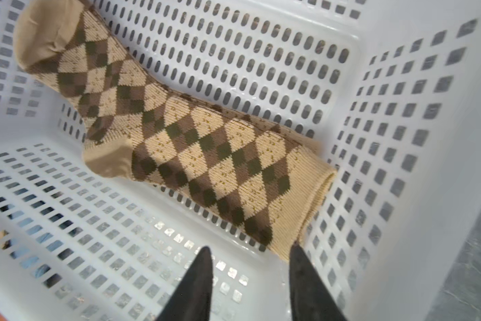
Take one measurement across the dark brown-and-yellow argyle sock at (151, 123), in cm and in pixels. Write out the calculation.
Actual size ≈ 28.4 cm
Opposite edges: (13, 36), (308, 222)
Apparent size = √((308 − 13)² + (222 − 36)²) = 349 px
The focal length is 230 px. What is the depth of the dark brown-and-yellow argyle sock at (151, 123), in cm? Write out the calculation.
Distance from the camera = focal length × actual size / apparent size = 230 × 28.4 / 349 = 18.7 cm
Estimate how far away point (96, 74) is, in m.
0.22
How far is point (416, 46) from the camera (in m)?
0.11
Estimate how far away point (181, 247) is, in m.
0.18
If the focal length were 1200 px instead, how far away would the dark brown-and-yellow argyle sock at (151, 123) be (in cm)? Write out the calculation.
Distance from the camera = focal length × actual size / apparent size = 1200 × 28.4 / 349 = 97.7 cm
